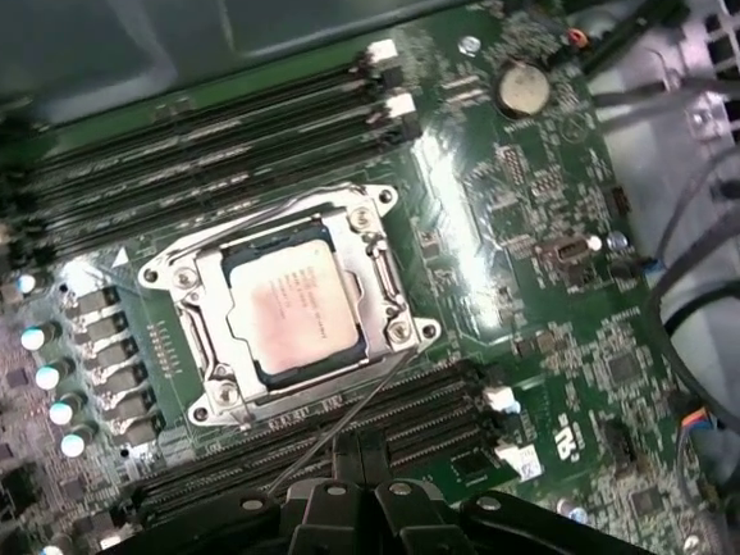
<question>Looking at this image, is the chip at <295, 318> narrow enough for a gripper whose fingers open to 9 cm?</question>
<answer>yes</answer>
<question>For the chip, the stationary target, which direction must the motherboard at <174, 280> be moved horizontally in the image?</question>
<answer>right</answer>
